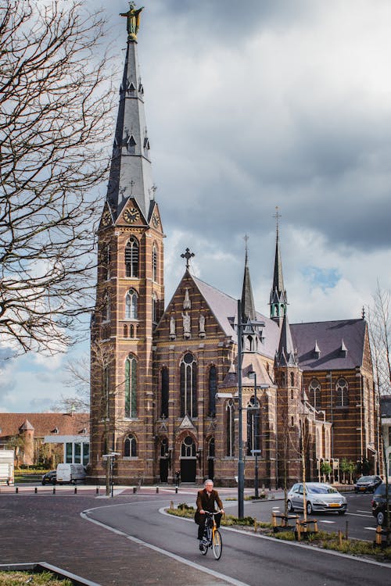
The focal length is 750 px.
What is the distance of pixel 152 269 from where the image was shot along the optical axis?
64.6m

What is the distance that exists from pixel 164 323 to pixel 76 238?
170ft

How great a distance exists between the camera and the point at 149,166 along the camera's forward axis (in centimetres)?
6712

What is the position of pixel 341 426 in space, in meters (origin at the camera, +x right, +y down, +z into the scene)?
(14.45, 13.21, 74.06)

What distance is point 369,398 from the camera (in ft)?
258

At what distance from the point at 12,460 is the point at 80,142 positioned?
54350 mm

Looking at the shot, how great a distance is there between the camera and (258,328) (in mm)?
70125

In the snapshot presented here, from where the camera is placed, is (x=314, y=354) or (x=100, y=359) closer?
(x=100, y=359)

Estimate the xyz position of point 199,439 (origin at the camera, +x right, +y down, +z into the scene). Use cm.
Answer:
(29, 1205, 6141)

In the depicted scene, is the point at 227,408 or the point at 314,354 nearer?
the point at 227,408

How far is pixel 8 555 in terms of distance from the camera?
53.0ft

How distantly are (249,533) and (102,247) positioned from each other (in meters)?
11.2

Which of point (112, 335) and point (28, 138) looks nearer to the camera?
point (28, 138)

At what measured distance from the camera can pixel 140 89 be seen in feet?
223

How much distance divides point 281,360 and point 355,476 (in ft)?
50.8

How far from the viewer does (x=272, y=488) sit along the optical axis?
58.4 m

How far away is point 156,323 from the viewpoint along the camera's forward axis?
216 feet

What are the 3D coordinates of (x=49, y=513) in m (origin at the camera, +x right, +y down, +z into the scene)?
(-5.79, 8.77, 29.66)

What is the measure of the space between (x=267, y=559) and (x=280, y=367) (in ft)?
163

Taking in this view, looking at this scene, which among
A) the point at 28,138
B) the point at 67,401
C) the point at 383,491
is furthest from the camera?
the point at 67,401

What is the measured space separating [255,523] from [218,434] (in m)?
38.7

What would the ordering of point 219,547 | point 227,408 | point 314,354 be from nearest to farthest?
point 219,547 → point 227,408 → point 314,354

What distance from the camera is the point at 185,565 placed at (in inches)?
584
